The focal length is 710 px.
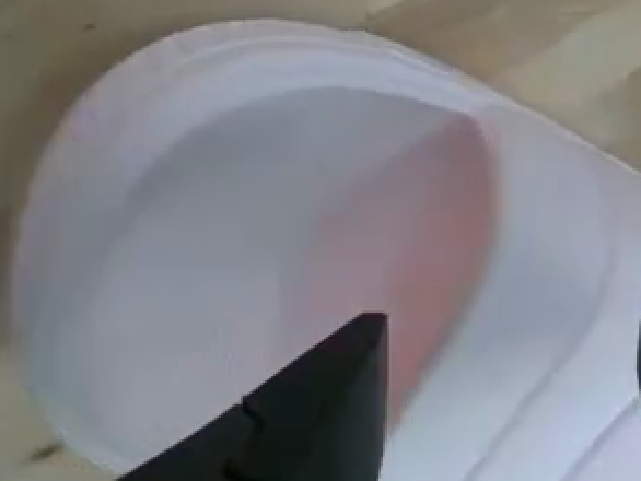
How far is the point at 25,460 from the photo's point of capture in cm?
15.8

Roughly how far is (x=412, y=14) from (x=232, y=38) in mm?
36

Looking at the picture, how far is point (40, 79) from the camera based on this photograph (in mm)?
112

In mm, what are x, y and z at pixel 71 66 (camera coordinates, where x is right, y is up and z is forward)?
(-36, 26, 112)

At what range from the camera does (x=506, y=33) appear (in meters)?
0.142

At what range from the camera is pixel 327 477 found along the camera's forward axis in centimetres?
7.4

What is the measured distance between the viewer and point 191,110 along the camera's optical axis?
0.368ft

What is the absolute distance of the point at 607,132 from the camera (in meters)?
0.176

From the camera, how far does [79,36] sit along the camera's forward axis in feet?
0.361

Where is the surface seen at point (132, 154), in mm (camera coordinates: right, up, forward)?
(-27, 13, 113)

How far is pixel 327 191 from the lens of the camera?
128mm

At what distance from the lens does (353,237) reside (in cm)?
13.2

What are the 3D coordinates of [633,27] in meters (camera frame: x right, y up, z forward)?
(0.074, 0.051, 0.157)
